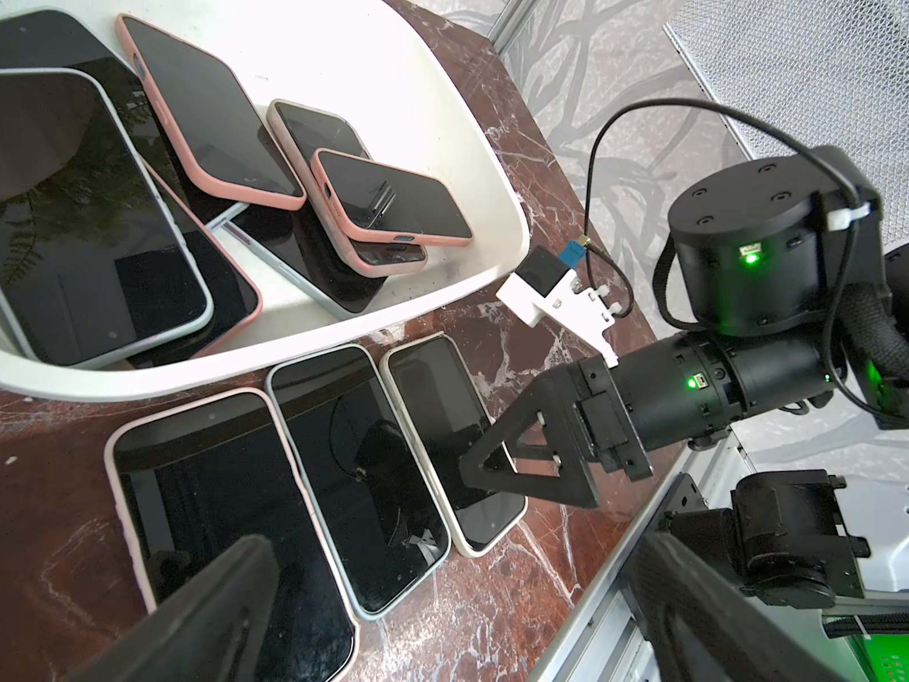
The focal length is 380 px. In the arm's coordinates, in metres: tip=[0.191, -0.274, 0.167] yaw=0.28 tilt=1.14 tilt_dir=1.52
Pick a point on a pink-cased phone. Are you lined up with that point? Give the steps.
Pink-cased phone: pixel (208, 183)
Where the gripper would land if lowered straight down: (290, 577)
Gap right in the picture: about -0.096 m
Gap up in the picture: about 0.181 m
Picture right, in the arm's axes = (cos(yaw), sin(yaw)) = (cos(0.28), sin(0.28)) = (0.961, 0.276)
Picture up, in the arm's axes = (-sin(yaw), cos(yaw)) = (-0.276, 0.961)
Move = gap right * picture right + gap up * picture up = -0.096 * (0.961, 0.276) + 0.181 * (-0.276, 0.961) = (-0.142, 0.147) m
Target = tip + move = (0.191, -0.274) + (-0.142, 0.147) = (0.049, -0.127) m
Distance to move = sqrt((-0.142)^2 + 0.147^2) = 0.204 m
Lined up (within 0.02 m)? 0.204 >= 0.02, so no
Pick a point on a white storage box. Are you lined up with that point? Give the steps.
White storage box: pixel (337, 55)
Where the gripper would land if lowered straight down: (290, 577)
Gap right in the picture: about -0.052 m, after correcting for the viewing angle (in raw pixels, the point is right of the landing spot)
Gap up in the picture: about 0.403 m
Picture right, in the arm's axes = (cos(yaw), sin(yaw)) = (cos(0.28), sin(0.28)) = (0.961, 0.276)
Picture up, in the arm's axes = (-sin(yaw), cos(yaw)) = (-0.276, 0.961)
Move = gap right * picture right + gap up * picture up = -0.052 * (0.961, 0.276) + 0.403 * (-0.276, 0.961) = (-0.161, 0.373) m
Target = tip + move = (0.191, -0.274) + (-0.161, 0.373) = (0.030, 0.099) m
Distance to move = sqrt((-0.161)^2 + 0.373^2) = 0.406 m
Lined up (within 0.02 m)? 0.406 >= 0.02, so no
